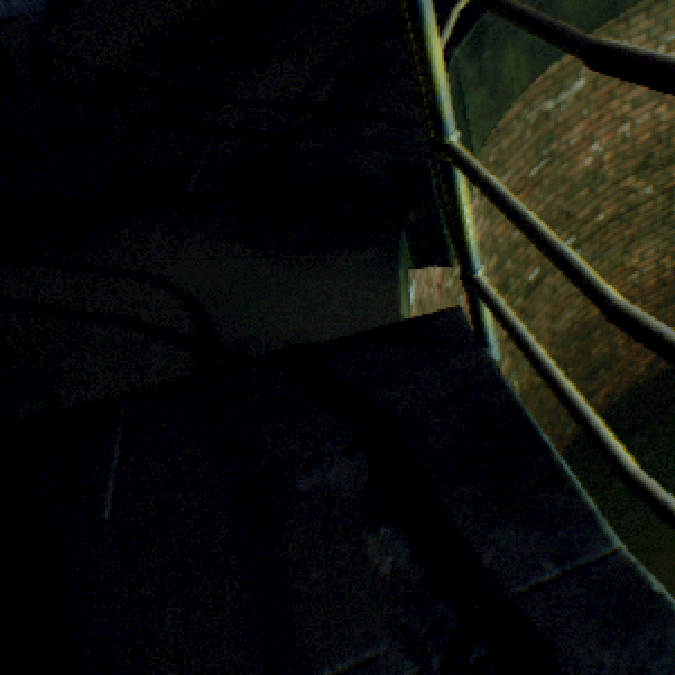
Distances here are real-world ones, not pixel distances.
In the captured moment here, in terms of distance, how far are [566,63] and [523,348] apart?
4.41m

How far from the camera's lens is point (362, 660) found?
1.80 metres

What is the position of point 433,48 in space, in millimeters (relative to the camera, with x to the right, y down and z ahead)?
(230, -712, 1729)

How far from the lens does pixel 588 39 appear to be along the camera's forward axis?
1062mm

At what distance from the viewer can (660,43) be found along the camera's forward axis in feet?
20.0

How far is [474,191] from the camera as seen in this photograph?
210 inches

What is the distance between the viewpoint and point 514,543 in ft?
6.32

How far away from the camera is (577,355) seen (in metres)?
7.63

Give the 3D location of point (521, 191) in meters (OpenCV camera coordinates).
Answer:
(1.38, -1.20, 5.90)

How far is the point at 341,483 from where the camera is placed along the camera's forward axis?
2130 millimetres

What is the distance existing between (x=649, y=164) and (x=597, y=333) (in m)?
1.70

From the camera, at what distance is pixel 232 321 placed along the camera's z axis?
320cm

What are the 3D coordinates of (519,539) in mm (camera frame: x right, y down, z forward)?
(394, 442, 1933)

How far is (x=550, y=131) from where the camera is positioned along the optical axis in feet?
19.3
